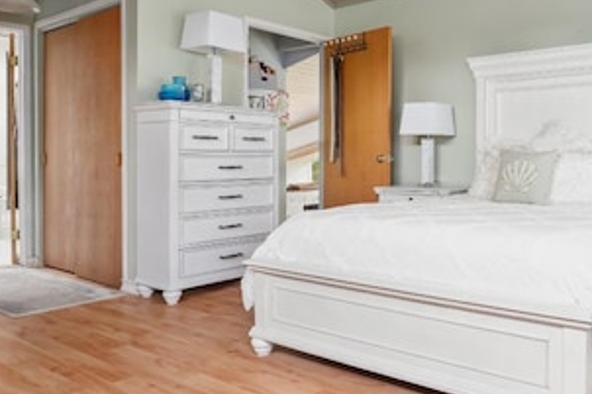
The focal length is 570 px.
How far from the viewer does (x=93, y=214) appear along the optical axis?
4.87 m

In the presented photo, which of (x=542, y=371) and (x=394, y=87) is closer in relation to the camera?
(x=542, y=371)

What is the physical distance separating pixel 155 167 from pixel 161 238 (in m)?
0.47

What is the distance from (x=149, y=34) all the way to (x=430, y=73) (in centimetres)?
220

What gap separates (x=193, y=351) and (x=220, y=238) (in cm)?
132

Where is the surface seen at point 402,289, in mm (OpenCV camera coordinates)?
(419, 354, 2156)

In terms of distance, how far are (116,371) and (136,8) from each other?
8.44ft

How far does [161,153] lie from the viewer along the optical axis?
4.01 metres

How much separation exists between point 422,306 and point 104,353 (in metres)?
1.69

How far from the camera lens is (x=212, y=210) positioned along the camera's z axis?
13.7 ft

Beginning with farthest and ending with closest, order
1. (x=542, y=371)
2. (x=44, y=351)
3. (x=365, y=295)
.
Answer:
(x=44, y=351) > (x=365, y=295) > (x=542, y=371)

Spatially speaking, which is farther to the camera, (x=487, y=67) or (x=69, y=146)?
(x=69, y=146)

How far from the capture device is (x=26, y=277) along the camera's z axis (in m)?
5.10

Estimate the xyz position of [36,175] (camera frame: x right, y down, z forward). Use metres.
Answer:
(-2.15, -0.20, 5.53)

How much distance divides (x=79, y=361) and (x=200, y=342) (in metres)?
0.54

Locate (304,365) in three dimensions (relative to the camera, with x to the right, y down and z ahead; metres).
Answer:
(0.06, 0.76, 2.67)

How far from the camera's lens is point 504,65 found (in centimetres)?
407

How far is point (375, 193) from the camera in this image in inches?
191

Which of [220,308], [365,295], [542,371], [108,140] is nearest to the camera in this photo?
[542,371]

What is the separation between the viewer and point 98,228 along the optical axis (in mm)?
4808

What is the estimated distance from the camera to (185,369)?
9.00 ft

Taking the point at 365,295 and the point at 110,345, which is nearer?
the point at 365,295

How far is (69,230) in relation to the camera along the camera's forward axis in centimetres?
521
